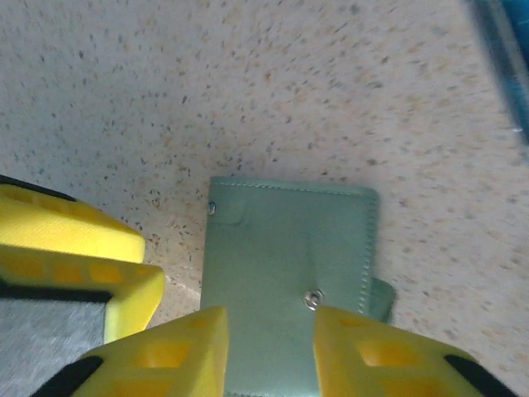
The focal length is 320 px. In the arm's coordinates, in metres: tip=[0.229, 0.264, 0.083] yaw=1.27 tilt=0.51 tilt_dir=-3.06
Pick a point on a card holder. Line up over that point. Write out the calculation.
Card holder: pixel (285, 256)
Going straight down, the gripper lands at: (297, 274)
Gap right in the picture ≈ -0.006 m
Gap up in the picture ≈ 0.009 m
Picture right, in the arm's axes = (cos(yaw), sin(yaw)) = (cos(1.27), sin(1.27)) = (0.296, 0.955)
Picture up, in the arm's axes = (-sin(yaw), cos(yaw)) = (-0.955, 0.296)
Move = gap right × picture right + gap up × picture up = -0.006 × (0.296, 0.955) + 0.009 × (-0.955, 0.296) = (-0.010, -0.003) m
New position = tip + move = (0.229, 0.264) + (-0.010, -0.003) = (0.219, 0.261) m
Distance to move = √((-0.010)² + (-0.003)²) = 0.010 m
Lined up before the move (within 0.02 m)? 0.010 < 0.02, so yes
